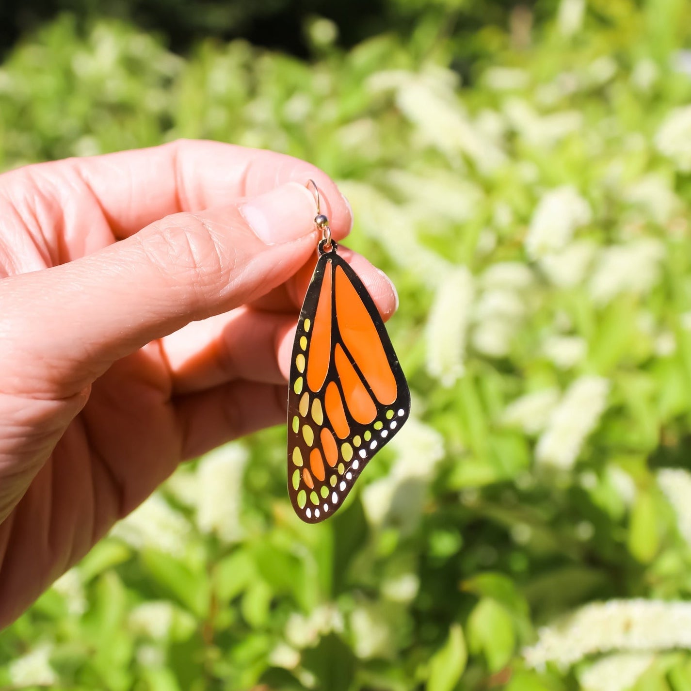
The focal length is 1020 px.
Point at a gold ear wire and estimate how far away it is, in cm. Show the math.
Pixel: (320, 217)
Opposite edges: (310, 178), (328, 249)
Size in pixels = √((328 - 310)² + (249 - 178)²) = 73 px
Physical size ≈ 1.3 cm
Depth = focal length · physical size / size in pixels = 1020 · 1.3 / 73 = 18.2 cm
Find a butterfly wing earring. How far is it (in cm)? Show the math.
Pixel: (340, 385)
Opposite edges: (312, 180), (329, 515)
Size in pixels = √((329 - 312)² + (515 - 180)²) = 335 px
Physical size ≈ 5.7 cm
Depth = focal length · physical size / size in pixels = 1020 · 5.7 / 335 = 17.4 cm
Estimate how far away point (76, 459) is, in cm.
20.5
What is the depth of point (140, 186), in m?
0.214
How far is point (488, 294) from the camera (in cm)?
25.1
